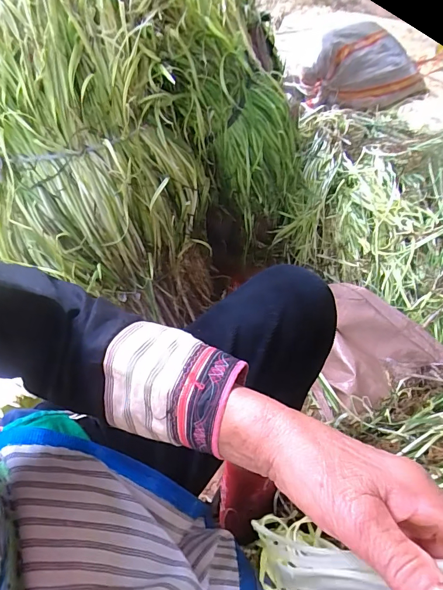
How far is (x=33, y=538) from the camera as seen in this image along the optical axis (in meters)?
0.265

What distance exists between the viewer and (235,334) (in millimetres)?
432

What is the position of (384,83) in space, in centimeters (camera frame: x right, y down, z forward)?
(59.9, -78.0, 139.9)

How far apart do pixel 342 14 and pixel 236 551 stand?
2521 millimetres

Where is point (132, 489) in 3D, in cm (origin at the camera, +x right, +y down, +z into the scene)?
(-8.2, 17.9, 35.0)

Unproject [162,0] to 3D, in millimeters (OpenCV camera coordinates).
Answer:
(-91, -455, 587)

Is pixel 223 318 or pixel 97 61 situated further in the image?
pixel 97 61

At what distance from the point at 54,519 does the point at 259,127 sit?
75.4 centimetres

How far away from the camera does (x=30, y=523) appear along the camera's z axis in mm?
272

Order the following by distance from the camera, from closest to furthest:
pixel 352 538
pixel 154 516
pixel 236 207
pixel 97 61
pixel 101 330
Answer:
pixel 352 538 → pixel 101 330 → pixel 154 516 → pixel 97 61 → pixel 236 207

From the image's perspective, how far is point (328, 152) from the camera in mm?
1158

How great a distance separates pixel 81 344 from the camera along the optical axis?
0.273m

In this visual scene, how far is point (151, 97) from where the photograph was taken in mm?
637

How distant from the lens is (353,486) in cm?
19.1

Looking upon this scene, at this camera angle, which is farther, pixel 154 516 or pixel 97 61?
pixel 97 61

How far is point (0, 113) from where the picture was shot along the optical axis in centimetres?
58.6

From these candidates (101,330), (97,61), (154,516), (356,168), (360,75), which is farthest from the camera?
(360,75)

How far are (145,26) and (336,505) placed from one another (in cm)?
68.5

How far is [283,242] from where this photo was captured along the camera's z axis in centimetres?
103.7

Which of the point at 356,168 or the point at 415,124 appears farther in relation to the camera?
the point at 415,124

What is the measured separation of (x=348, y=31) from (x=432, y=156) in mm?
635

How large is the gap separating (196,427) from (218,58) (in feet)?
2.258

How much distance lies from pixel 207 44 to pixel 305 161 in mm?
570
